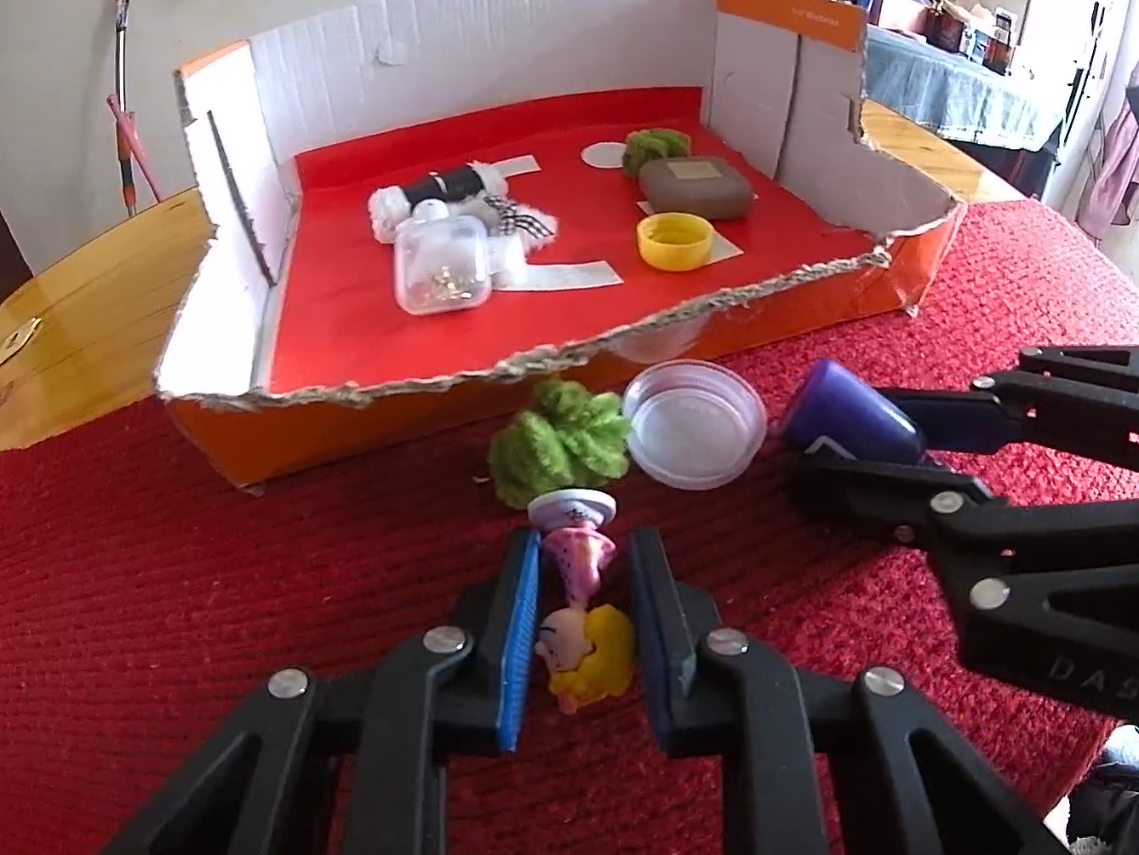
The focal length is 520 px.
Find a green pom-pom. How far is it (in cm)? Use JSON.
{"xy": [561, 447], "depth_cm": 12.3}
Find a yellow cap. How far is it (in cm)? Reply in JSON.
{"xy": [674, 240], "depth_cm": 21.0}
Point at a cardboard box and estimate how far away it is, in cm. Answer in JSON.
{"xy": [446, 41], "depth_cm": 22.9}
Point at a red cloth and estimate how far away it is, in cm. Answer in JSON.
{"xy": [158, 587], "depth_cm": 11.6}
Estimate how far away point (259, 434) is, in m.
0.118
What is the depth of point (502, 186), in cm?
22.6
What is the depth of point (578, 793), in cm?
9.3
